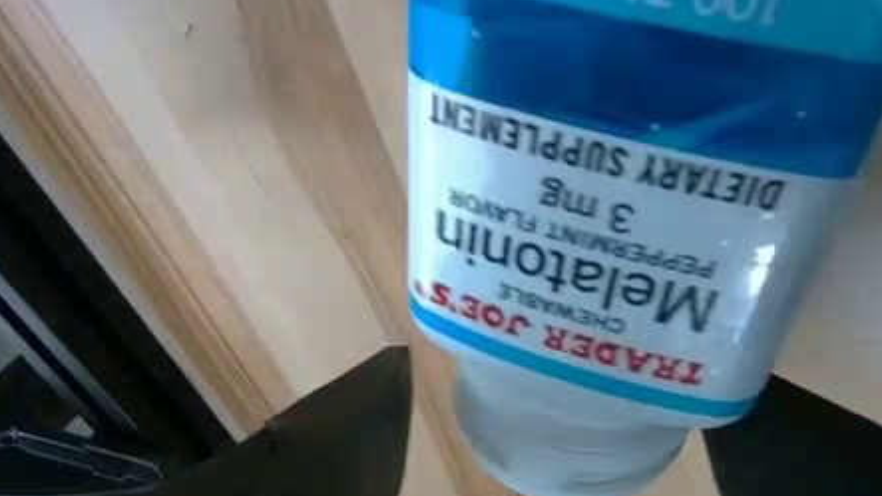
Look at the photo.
**Question:** Quick one: lateral offset from the jaws to the bottle?
**Answer:** Right by 0.004 meters.

**Question:** Say the depth of the bottle.
**Answer:** 0.056 meters.

